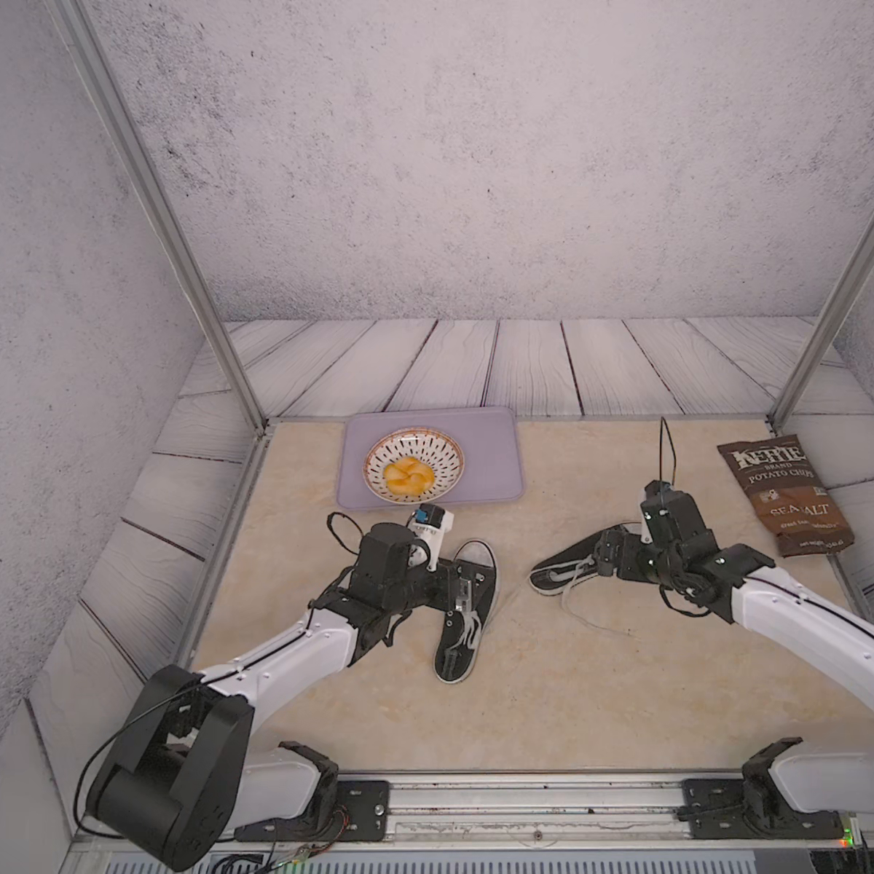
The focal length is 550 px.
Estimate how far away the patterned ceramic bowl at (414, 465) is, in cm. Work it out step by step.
Opposite edges: (363, 465), (466, 465)
True size ≈ 21.0 cm
Apparent size = 466 - 363 = 103 px
Depth = focal length · true size / apparent size = 550 · 21.0 / 103 = 112.1 cm
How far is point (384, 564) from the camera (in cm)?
67.1
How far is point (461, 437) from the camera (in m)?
1.20
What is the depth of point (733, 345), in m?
1.12
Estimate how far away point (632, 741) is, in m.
0.81
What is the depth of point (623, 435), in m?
1.22
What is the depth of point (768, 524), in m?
1.04
